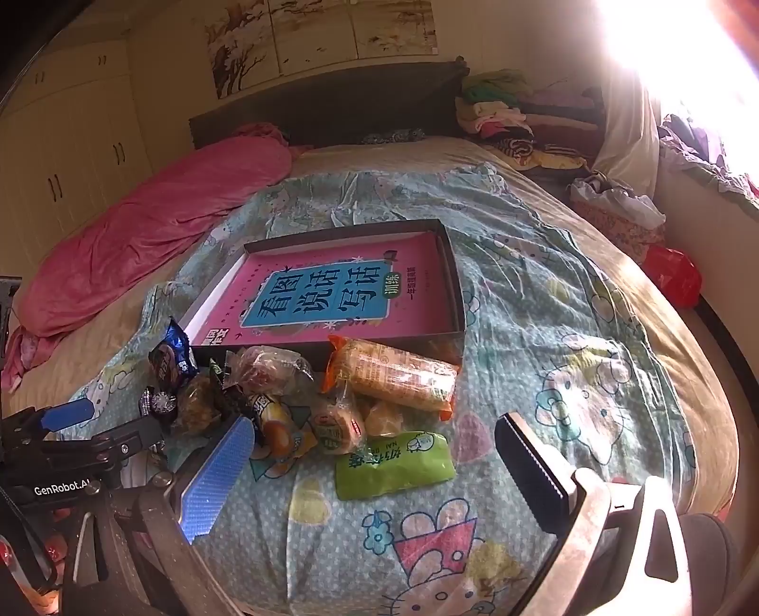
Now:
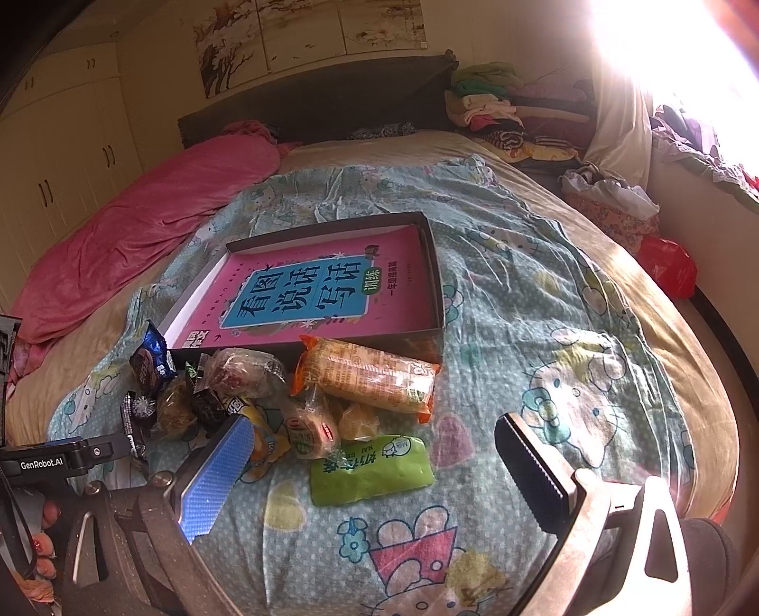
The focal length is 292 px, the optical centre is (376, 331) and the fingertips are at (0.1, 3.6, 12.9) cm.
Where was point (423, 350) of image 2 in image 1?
[444, 352]
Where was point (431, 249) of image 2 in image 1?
[449, 256]
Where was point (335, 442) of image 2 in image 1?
[362, 438]
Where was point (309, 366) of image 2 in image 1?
[339, 364]
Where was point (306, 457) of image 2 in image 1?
[332, 453]
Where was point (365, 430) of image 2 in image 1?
[390, 427]
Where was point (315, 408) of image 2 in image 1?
[345, 405]
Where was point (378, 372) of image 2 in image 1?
[404, 371]
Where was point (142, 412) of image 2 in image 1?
[162, 408]
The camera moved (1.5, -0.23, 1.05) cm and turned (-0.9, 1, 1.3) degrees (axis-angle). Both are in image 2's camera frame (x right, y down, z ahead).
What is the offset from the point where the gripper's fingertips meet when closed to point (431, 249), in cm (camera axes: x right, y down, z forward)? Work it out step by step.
Match in image 1: (449, 256)
Lens distortion: too large to triangulate
Depth by eye ≈ 28.9 cm
Right of the camera ≈ 5.7 cm
Down from the camera ≈ -8.4 cm
Offset = (right, down, depth) - fingertips = (5.7, -8.4, 28.9) - (0.1, 3.6, 12.9) = (5.6, -12.0, 16.0) cm
Between the fingers? no
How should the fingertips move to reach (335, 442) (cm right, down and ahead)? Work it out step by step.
Match in image 1: (362, 438)
Lens distortion: too large to triangulate
Depth by eye ≈ 17.2 cm
Right of the camera ≈ -2.6 cm
Down from the camera ≈ 7.0 cm
Offset = (right, down, depth) - fingertips = (-2.6, 7.0, 17.2) - (0.1, 3.6, 12.9) = (-2.7, 3.4, 4.3) cm
Between the fingers? no
